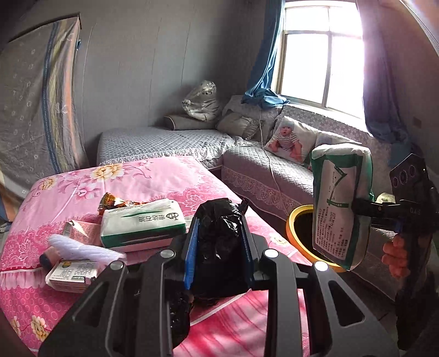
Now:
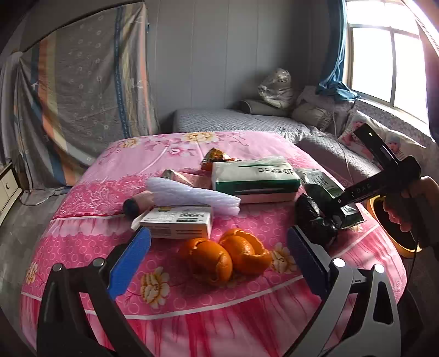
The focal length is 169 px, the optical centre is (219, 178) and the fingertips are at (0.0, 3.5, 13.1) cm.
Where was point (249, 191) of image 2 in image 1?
[133, 241]
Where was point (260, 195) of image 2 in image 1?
[147, 243]
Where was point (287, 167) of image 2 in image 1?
[173, 210]
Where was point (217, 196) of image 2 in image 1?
[99, 254]
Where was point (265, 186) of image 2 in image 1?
[147, 234]
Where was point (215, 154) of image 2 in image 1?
[108, 200]
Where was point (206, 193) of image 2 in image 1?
[91, 251]
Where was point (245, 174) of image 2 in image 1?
[126, 226]
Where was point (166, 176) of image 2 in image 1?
[66, 230]
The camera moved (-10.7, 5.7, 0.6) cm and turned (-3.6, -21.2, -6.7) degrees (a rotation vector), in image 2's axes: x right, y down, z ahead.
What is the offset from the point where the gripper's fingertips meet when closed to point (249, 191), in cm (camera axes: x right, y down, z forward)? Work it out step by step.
Match in image 1: (133, 241)
Lens distortion: too large to triangulate
Depth by eye ~ 28.6 cm
Right of the camera = (x - centre x) * depth / focal length = (249 - 219) * 28.6 / 169 = 5.1 cm
Down from the camera = (y - centre y) * depth / focal length = (191 - 178) * 28.6 / 169 = 2.2 cm
From the fingertips = (right, down, depth) - fingertips = (5.1, 2.2, 28.6) - (0.0, 3.5, 13.1) = (5.1, -1.3, 15.5) cm
If I closed now, would that point be between the fingertips? no
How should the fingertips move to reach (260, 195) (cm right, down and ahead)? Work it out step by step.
Match in image 1: (147, 243)
Lens distortion: too large to triangulate
Depth by eye ~ 29.3 cm
Right of the camera ~ 7.3 cm
Down from the camera ~ 3.1 cm
From the fingertips = (right, down, depth) - fingertips = (7.3, 3.1, 29.3) - (0.0, 3.5, 13.1) = (7.3, -0.4, 16.2) cm
If I closed now, would that point be between the fingertips? no
